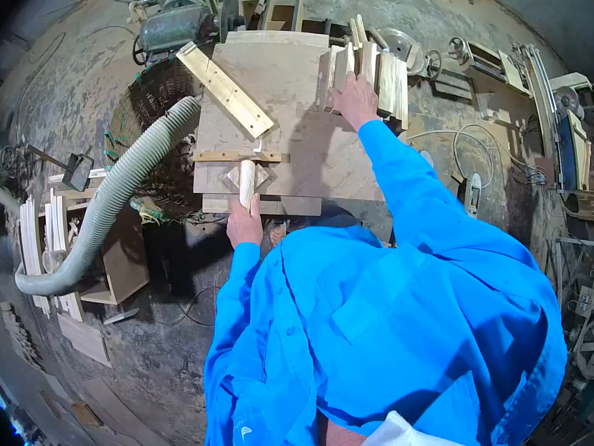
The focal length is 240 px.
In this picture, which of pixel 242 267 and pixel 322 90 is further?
pixel 322 90

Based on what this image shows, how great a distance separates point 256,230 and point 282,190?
0.427 ft

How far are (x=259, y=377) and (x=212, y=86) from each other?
2.263 ft

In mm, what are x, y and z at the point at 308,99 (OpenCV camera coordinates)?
(28, -349, 609)

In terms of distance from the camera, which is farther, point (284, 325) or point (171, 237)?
point (171, 237)

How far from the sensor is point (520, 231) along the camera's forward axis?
1.58 m

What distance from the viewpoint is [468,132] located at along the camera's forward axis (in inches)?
59.35

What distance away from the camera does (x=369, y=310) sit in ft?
0.72

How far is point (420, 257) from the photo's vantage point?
0.711ft

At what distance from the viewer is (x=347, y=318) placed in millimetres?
227

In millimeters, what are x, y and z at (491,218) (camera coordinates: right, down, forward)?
(1691, -42, 1571)

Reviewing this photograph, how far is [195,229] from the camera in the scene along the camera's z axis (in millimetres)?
1420

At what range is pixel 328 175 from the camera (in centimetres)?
63.5

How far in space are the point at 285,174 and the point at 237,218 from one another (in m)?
0.17

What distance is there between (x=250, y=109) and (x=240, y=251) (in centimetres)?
37.3

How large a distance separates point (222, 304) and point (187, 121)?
27.88 inches

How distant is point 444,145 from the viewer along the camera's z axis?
4.945 feet

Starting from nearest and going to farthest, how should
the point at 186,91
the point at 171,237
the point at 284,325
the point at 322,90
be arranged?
the point at 284,325, the point at 322,90, the point at 186,91, the point at 171,237

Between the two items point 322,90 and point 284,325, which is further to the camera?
point 322,90

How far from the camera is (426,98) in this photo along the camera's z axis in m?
1.45

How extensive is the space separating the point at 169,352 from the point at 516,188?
3.44m

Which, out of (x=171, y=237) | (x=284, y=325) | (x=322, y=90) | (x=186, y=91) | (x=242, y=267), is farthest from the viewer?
(x=171, y=237)

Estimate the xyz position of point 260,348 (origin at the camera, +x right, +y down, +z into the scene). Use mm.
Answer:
(-50, 162, 276)
